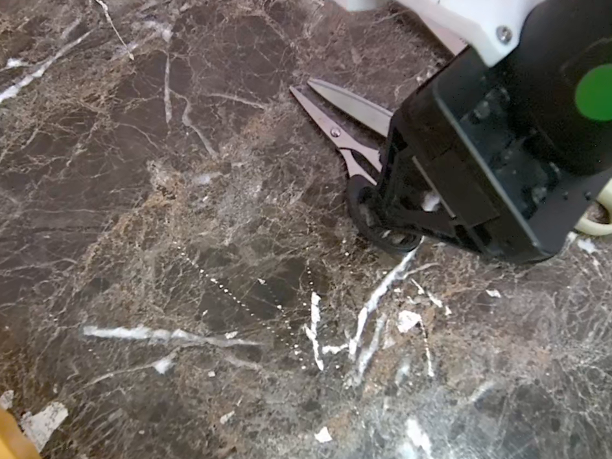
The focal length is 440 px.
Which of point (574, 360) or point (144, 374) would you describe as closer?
point (144, 374)

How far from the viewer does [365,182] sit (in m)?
0.25

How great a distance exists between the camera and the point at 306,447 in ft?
0.64

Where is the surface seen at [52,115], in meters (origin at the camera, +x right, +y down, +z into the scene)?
(-0.142, -0.058, 0.241)

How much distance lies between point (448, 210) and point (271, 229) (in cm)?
10.2

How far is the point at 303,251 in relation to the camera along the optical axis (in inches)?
9.27

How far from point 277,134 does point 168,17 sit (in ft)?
0.33

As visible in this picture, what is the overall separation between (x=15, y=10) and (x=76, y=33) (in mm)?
39

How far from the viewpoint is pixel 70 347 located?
0.19m

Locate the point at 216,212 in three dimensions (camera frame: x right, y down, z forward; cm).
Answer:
(-5.0, -0.8, 23.6)

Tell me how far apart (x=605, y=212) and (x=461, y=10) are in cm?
18.7

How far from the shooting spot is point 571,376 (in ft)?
0.77

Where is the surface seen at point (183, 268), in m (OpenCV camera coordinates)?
(-0.064, 0.020, 0.219)

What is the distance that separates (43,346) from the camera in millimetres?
192

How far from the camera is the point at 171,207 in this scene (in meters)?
0.23

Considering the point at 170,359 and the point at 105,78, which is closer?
the point at 170,359

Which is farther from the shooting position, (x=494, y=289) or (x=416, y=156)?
(x=494, y=289)

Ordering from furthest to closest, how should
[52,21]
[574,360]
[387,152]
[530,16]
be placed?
[52,21], [574,360], [387,152], [530,16]

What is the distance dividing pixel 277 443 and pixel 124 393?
0.245 feet

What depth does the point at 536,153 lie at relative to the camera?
0.16m

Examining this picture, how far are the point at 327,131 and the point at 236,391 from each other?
15.0 centimetres

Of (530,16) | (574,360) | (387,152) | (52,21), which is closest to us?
(530,16)

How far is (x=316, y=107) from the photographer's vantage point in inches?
10.83
